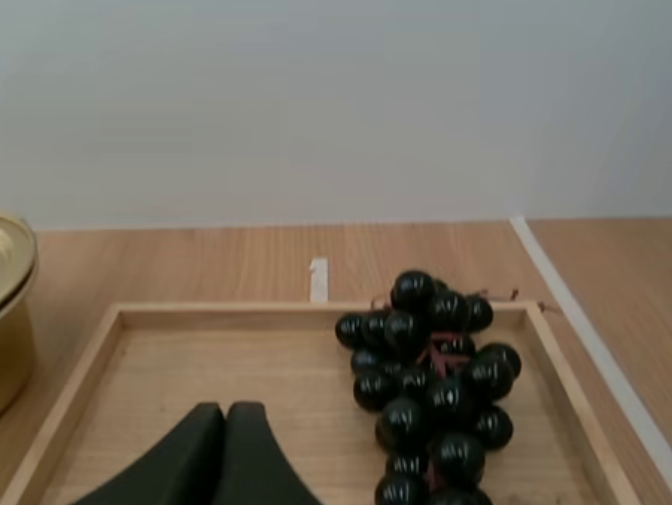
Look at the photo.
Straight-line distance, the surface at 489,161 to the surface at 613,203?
11.4 centimetres
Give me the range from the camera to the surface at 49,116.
44.5 centimetres
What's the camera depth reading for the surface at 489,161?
47.7 centimetres
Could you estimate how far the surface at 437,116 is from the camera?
45.6 centimetres
